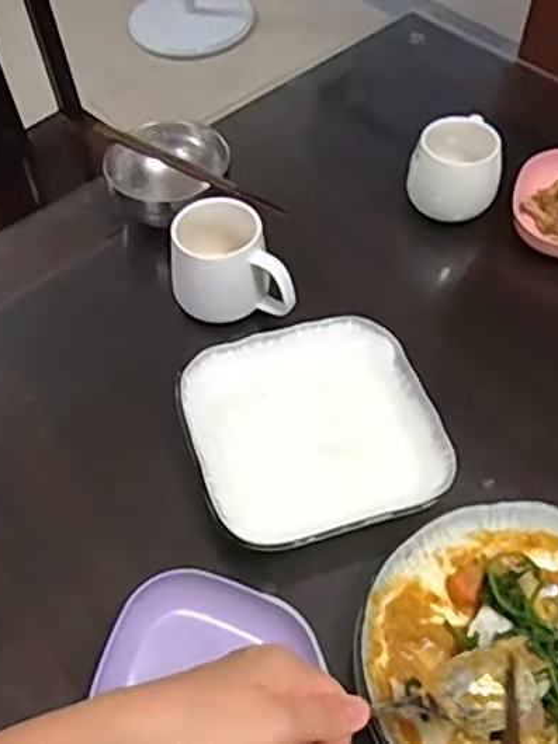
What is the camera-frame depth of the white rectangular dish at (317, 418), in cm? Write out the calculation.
Edge pixels: (197, 464), (428, 395)
Actual size across the line of sight ≈ 20.2 cm
Size in the image = sqrt((428 - 197)^2 + (464 - 395)^2) = 241 px
Focal length ≈ 790 px
Distance = focal length * actual size / size in the image = 790 * 20.2 / 241 = 66.2 cm
